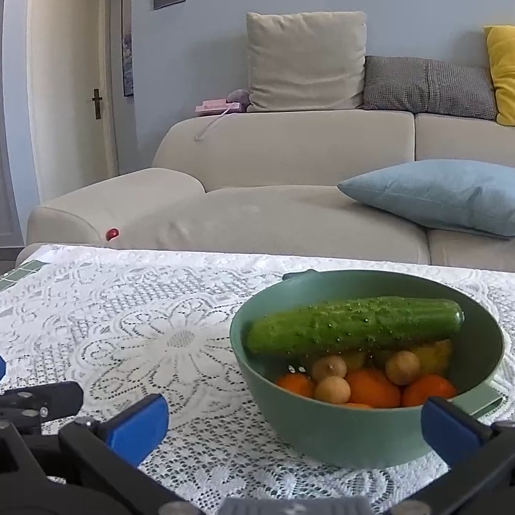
Could you tell me the width of the cucumber, in centimeters?
3.7 centimeters
Can you see whether the cucumber or the green bowl is farther from the camera?
the cucumber
What's the overall length of the cucumber, in centimeters?
15.7 centimeters
